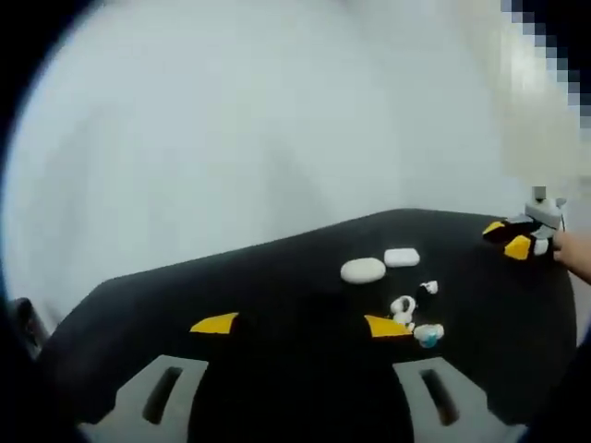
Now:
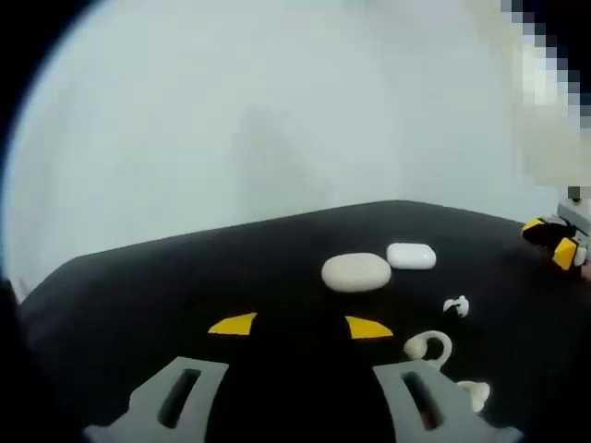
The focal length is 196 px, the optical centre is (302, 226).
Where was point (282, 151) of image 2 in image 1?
[294, 178]
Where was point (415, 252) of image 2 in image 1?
[404, 254]
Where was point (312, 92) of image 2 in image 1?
[315, 122]
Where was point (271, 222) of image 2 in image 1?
[292, 240]
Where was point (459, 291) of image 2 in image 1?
[433, 278]
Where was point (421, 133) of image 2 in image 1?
[414, 146]
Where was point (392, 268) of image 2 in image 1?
[387, 267]
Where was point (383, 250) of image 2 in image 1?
[381, 255]
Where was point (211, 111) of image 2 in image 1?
[232, 147]
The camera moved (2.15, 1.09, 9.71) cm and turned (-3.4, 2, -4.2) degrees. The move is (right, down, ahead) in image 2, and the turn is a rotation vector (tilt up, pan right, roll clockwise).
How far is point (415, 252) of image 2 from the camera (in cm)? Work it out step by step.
Match in image 1: (404, 254)
Lens distortion: too large to triangulate
Depth by eye ≈ 19.1 cm
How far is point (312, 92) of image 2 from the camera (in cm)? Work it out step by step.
Match in image 1: (315, 122)
Lens distortion: too large to triangulate
Depth by eye ≈ 48.2 cm
